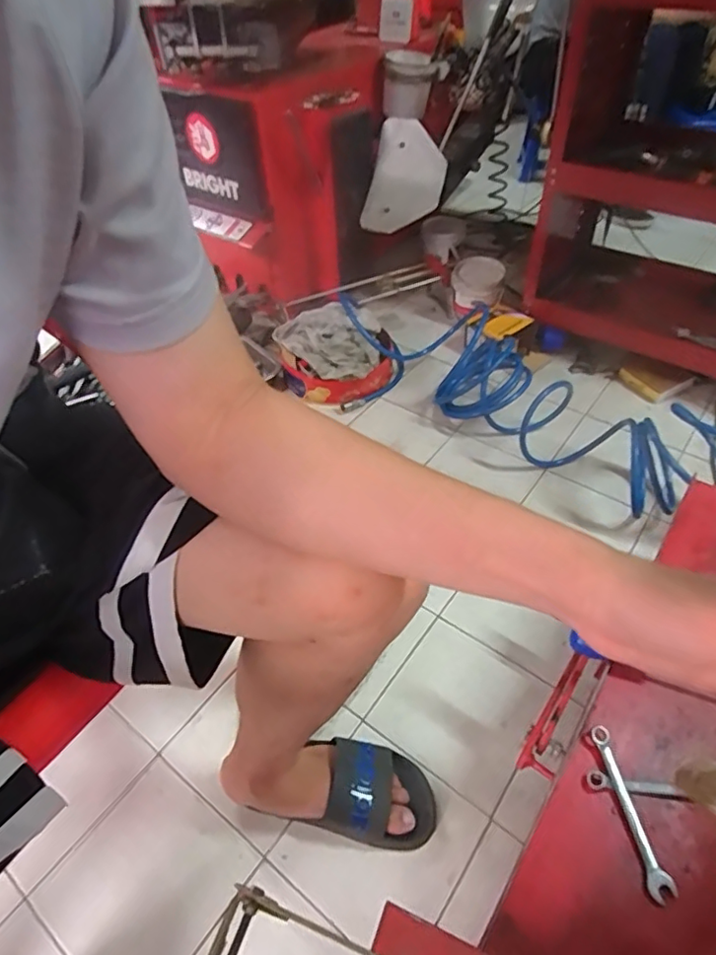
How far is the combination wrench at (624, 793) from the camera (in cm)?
54.4
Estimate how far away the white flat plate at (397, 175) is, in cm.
125.7
